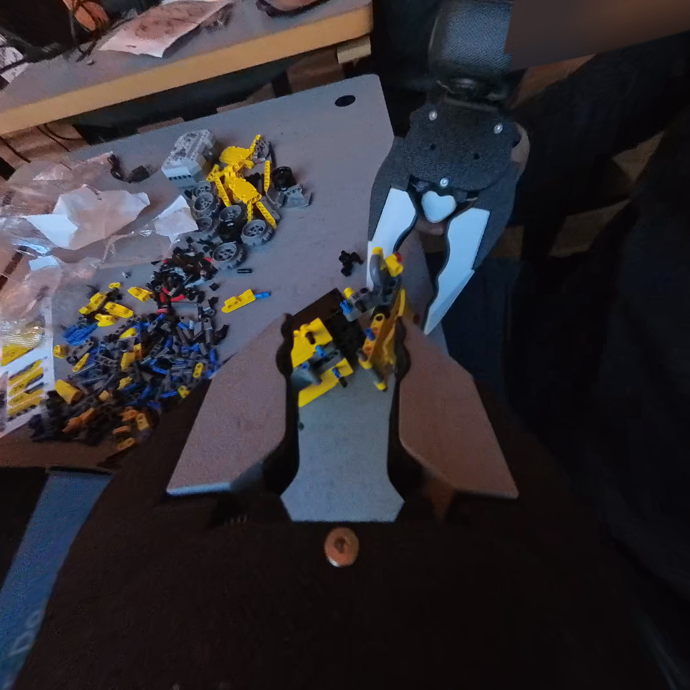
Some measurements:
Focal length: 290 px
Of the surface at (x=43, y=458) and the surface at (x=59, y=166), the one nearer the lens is the surface at (x=43, y=458).
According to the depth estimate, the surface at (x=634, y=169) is 113.8cm from the camera.
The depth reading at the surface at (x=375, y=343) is 18.9cm.
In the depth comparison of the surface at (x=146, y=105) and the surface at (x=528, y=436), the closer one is the surface at (x=528, y=436).
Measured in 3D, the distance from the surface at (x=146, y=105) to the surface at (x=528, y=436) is 80.4cm.
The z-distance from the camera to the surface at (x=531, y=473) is 6.5cm.
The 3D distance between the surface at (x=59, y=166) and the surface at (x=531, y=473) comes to 70.5cm.
